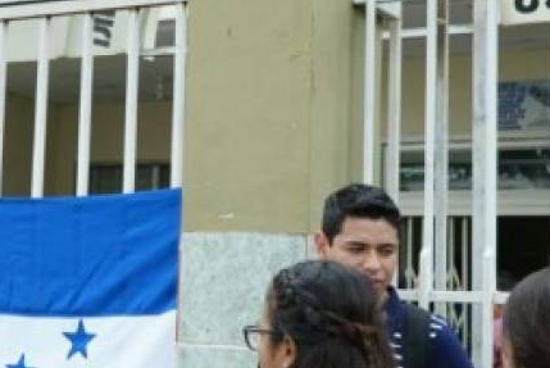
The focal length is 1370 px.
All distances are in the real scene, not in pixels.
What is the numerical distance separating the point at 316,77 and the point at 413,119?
6.08 m

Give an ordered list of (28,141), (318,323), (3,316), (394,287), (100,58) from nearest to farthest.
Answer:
(318,323) < (394,287) < (3,316) < (100,58) < (28,141)

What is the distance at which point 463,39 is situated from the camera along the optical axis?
9525 mm

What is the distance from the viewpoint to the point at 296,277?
252cm

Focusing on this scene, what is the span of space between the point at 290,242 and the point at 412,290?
40 cm

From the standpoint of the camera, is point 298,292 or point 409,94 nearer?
point 298,292

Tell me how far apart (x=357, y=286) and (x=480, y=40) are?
1.83 metres

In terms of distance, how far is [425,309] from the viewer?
12.6 ft

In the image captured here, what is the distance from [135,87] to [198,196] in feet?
1.57

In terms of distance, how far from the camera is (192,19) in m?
4.36

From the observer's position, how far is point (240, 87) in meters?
4.22

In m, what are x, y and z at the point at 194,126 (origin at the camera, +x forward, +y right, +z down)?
(4.31, -0.25, -0.18)

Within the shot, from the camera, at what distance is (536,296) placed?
9.09 ft

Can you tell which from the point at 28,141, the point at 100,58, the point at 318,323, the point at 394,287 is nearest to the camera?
the point at 318,323

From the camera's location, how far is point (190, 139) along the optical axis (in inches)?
170

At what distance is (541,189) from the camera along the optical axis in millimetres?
10211

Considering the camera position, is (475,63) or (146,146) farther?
(146,146)

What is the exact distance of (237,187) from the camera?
419 centimetres

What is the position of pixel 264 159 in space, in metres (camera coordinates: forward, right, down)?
(4.15, -0.03, -0.07)

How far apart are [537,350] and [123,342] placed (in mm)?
1978

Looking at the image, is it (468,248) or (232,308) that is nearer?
(232,308)

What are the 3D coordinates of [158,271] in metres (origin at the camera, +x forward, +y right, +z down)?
(4.41, -0.38, 0.28)

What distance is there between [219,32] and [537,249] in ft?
21.9
